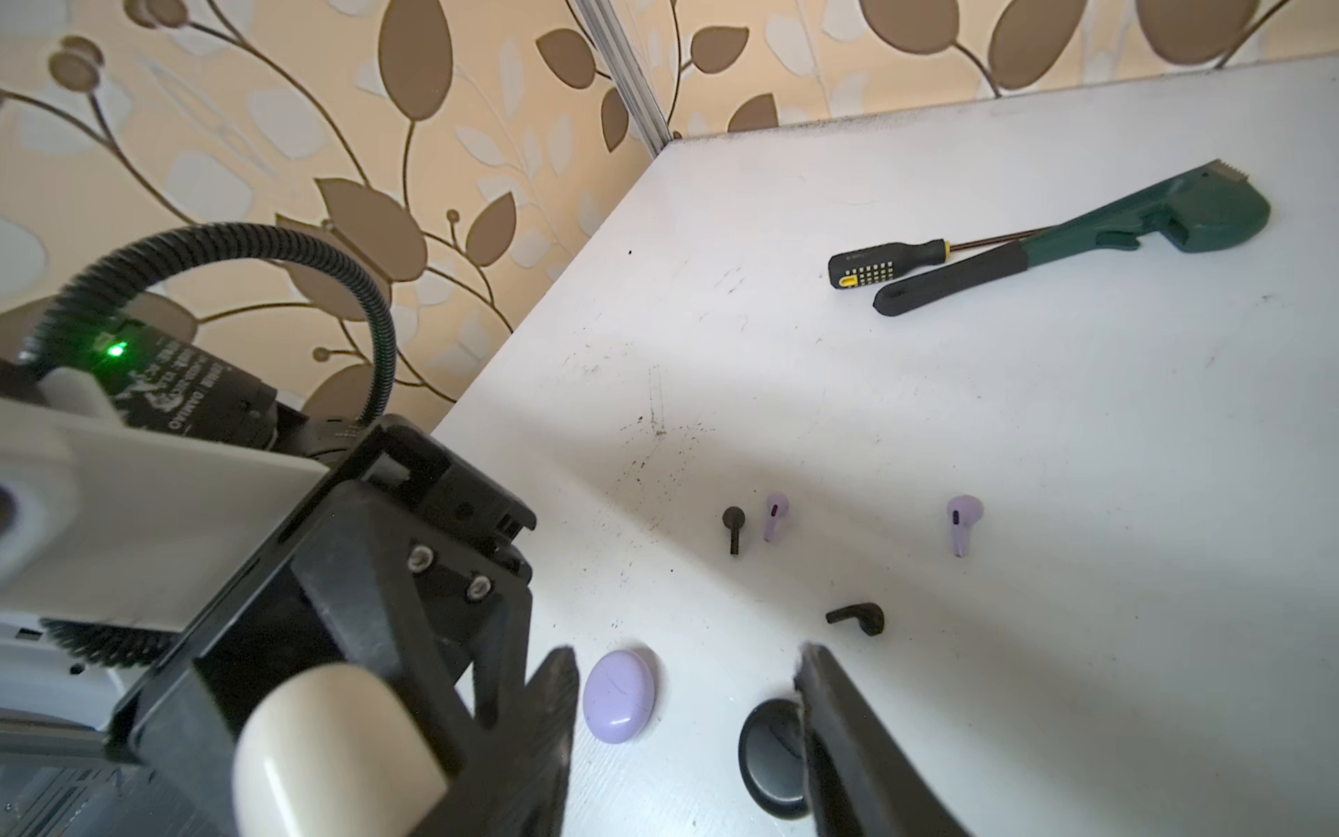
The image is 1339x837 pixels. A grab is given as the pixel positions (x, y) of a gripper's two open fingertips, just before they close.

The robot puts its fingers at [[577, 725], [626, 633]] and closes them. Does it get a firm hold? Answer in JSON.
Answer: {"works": false, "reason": "slips"}

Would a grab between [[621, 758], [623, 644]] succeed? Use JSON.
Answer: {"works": true}

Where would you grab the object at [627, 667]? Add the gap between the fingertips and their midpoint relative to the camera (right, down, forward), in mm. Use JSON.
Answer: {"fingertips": [[611, 767], [644, 638]], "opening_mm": 70, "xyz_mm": [-38, 179, 306]}

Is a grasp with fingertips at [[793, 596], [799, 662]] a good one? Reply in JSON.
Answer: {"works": false, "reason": "misses"}

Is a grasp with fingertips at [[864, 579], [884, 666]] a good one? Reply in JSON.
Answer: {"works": true}

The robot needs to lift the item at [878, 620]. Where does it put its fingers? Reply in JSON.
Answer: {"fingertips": [[850, 589], [862, 658]]}

